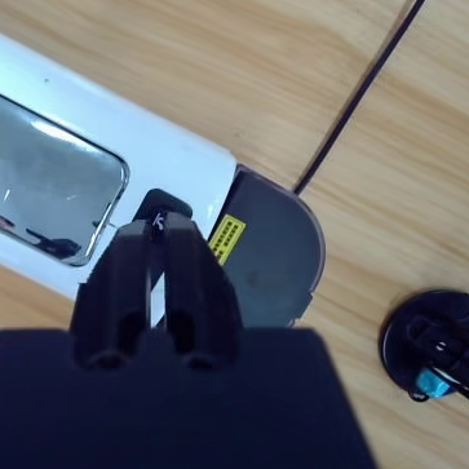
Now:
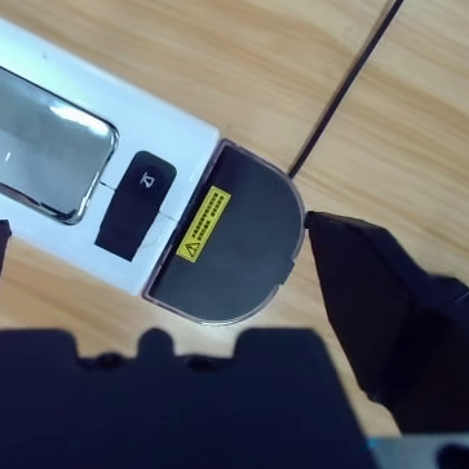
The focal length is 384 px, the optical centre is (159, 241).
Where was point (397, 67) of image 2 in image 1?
[414, 74]
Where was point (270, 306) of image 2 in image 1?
hidden
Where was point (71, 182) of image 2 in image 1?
[78, 221]
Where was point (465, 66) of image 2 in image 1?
out of view
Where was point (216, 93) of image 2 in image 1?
[224, 99]
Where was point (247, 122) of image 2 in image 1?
[256, 130]
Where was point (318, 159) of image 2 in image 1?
[329, 169]
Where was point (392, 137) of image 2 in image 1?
[406, 147]
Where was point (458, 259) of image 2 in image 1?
out of view
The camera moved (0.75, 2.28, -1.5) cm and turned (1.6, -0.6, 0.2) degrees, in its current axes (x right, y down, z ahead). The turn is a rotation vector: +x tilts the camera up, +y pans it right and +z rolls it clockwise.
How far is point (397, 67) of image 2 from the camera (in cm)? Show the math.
Same point in image 1: (414, 74)
Lens distortion: small
Corrected for the turn = (414, 74) rotated by (-1.6, 0.6, -0.2) degrees = (416, 85)
Shift in x = 416 - 397 = 19 px
Pixels from centre = 416 - 159 = 257 px
Depth = (focal length * move right - pixels from centre * move ahead) / shift = (384 * 0.75 - 257 * (-1.5)) / 19 = (288 - (-385.5)) / 19 = 673.5 / 19 = 35.4 cm
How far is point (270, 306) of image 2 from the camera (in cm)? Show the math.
Same point in image 1: hidden, so can't triangulate
Depth by eye ≈ 39.6 cm
